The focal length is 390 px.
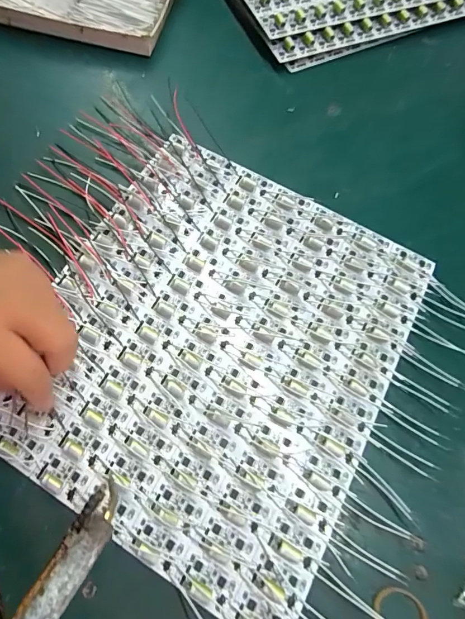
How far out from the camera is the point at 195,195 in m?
0.32

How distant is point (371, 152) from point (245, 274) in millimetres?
177

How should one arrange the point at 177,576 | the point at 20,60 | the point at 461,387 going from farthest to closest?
the point at 20,60, the point at 461,387, the point at 177,576

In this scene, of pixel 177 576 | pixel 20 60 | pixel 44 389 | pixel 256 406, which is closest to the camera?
pixel 44 389

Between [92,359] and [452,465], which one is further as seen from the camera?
[452,465]

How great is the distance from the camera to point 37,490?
227mm

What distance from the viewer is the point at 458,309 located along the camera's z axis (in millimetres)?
327

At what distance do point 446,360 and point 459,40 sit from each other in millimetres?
359

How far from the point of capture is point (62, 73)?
0.35m

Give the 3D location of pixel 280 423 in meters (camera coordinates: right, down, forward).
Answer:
(0.026, 0.074, 0.275)

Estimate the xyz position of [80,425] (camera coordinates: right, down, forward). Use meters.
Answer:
(-0.103, 0.076, 0.244)

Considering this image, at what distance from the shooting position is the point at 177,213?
1.015 feet

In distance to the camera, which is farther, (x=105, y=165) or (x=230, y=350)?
(x=105, y=165)

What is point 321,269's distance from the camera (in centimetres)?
32.1

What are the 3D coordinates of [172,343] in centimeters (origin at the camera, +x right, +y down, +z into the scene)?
(-4.7, 2.4, 27.6)

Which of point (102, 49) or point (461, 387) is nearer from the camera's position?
point (461, 387)

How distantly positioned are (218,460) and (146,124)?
286 millimetres

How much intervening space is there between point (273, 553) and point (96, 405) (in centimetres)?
13.9

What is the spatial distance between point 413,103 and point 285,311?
266 mm

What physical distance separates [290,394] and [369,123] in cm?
27.0

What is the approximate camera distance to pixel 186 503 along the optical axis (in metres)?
0.24

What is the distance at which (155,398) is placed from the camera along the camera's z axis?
261 mm

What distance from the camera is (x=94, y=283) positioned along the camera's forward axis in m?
0.28
